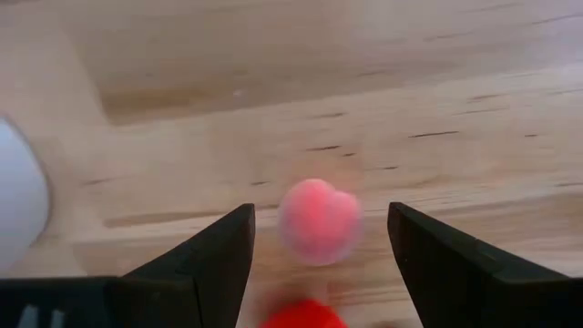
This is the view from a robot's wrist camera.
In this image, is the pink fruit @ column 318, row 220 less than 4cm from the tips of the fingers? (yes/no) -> Yes.
